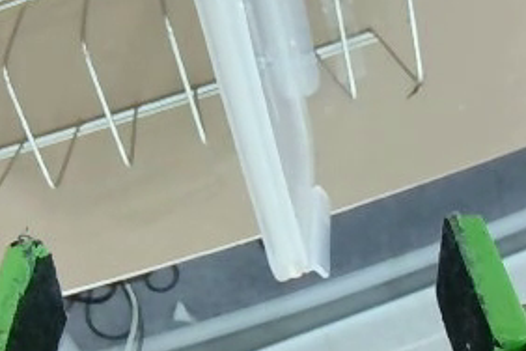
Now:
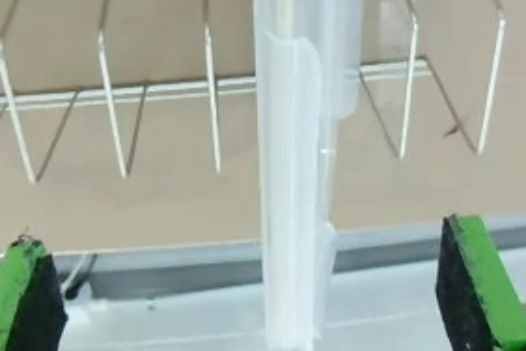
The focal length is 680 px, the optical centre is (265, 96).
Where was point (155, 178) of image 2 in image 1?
[162, 192]
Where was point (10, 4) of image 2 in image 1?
[6, 59]
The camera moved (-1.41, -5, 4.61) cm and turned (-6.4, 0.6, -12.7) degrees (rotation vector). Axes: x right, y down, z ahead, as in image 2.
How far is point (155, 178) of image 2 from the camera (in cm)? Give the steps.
Same point in image 1: (162, 192)
Lens distortion: small
Corrected for the turn = (162, 192) rotated by (6.4, -0.6, 12.7) degrees = (145, 91)
Disparity in y = 91 - 178 = -87 px
Pixels from centre = 91 - 96 = -5 px
Depth = (focal length * move down - pixels from centre * move ahead) / disparity = (680 * (-5) - (-5) * 4.61) / (-87) = (-3400 - (-23.05)) / (-87) = -3376.95 / (-87) = 38.8 cm
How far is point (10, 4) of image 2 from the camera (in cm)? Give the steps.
Same point in image 1: (6, 59)
Lens distortion: too large to triangulate
Depth ~ 32.4 cm
